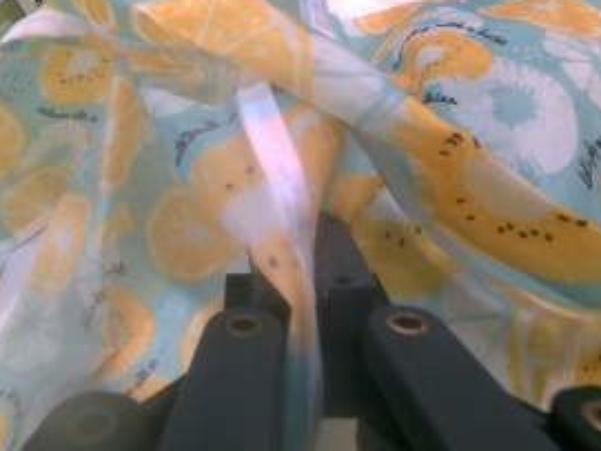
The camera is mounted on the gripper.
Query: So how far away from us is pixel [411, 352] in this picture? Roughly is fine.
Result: 0.07 m.
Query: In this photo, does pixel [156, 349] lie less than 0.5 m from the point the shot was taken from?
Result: Yep.
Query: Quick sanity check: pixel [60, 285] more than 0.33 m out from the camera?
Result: Nope.
